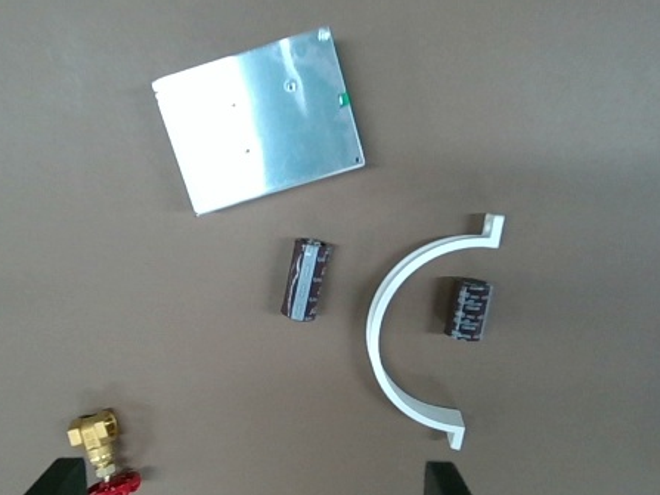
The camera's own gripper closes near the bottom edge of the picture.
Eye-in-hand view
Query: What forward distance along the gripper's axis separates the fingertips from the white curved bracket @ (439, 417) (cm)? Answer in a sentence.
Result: Looking down the gripper's axis, the fingertips are behind the white curved bracket @ (439, 417) by 31.3 centimetres.
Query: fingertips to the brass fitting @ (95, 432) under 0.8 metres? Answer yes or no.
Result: Yes.
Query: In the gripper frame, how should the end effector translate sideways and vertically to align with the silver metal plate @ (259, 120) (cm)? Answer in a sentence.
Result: To line the gripper up with the silver metal plate @ (259, 120) in its own frame, it should move 1.3 centimetres to the left and 15.0 centimetres up.
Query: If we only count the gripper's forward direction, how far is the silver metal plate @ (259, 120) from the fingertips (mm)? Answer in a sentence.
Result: The silver metal plate @ (259, 120) lies ahead of the gripper tips, along the gripper axis, by 257 millimetres.
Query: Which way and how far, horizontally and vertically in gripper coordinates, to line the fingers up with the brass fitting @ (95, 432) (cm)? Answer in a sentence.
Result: To line the gripper up with the brass fitting @ (95, 432) in its own frame, it should move 15.7 centimetres to the left and 9.9 centimetres down.
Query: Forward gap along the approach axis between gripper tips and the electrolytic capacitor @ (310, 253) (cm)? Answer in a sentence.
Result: The along-axis distance from the fingertips to the electrolytic capacitor @ (310, 253) works out to 28.2 centimetres.
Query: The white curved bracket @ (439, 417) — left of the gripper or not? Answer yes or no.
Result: No.
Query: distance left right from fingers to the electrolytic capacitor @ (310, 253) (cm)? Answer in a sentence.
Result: Seen from the wrist camera, the electrolytic capacitor @ (310, 253) is offset from the fingertips by 2.5 centimetres to the right.
